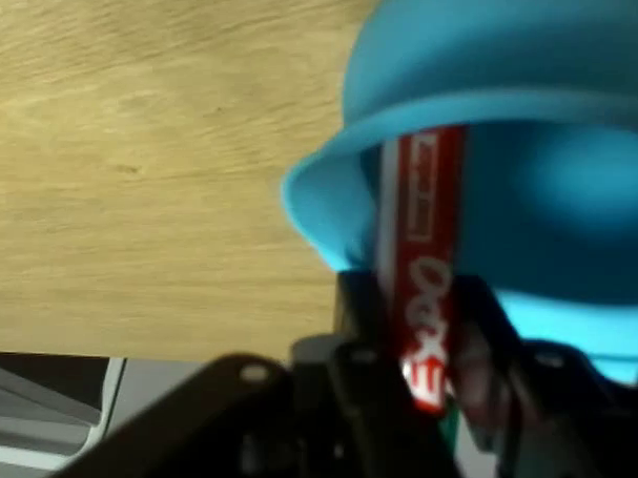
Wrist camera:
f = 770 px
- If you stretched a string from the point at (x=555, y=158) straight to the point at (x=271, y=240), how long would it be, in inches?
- I get 7.1 inches.
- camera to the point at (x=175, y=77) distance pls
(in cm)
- It's roughly 24.9 centimeters from the lens.
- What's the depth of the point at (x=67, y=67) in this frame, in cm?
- I'd say 25.3 centimeters.
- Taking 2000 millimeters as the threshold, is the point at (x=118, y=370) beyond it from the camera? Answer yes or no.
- No
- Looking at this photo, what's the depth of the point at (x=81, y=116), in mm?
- About 280 millimeters.
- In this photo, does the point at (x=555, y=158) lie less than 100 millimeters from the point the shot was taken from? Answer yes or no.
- No
